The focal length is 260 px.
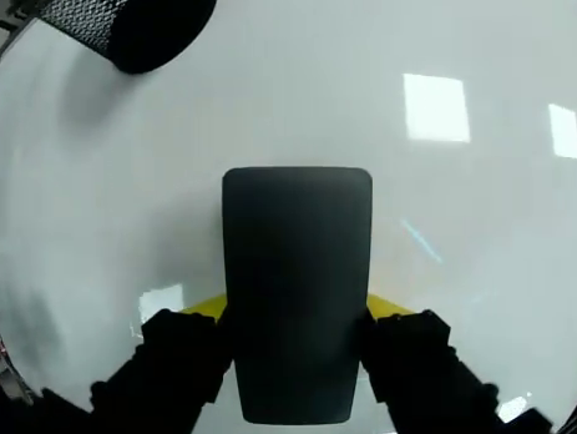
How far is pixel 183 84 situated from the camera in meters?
0.118

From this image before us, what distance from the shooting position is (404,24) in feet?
0.324

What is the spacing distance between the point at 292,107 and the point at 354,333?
98mm

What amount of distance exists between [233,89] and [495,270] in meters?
0.162

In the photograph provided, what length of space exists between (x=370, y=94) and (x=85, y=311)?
231mm

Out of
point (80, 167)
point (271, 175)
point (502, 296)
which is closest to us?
point (271, 175)

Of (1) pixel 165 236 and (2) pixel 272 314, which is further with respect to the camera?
(1) pixel 165 236

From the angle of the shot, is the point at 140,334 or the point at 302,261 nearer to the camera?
the point at 302,261

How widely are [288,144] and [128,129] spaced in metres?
0.095

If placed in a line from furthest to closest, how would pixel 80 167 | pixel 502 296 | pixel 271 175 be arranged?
pixel 80 167, pixel 502 296, pixel 271 175

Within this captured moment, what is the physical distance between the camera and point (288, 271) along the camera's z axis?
0.086 m

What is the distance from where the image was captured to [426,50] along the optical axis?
0.099 m

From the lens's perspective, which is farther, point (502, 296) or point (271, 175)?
point (502, 296)

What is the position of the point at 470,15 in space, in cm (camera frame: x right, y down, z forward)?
(10.8, -11.5, 9.0)

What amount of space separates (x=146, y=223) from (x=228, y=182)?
0.240 ft

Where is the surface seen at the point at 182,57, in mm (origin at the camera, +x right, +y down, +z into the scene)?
(-59, -86, 117)

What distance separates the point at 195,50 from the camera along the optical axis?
4.55 inches

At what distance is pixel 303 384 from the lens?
9.0 centimetres

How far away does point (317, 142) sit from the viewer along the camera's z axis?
111 mm

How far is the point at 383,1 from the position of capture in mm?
99

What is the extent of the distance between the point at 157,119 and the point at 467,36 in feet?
0.588

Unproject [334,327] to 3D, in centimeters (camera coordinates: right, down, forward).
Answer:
(1.6, 4.0, 8.8)

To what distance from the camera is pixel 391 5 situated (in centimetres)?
9.8
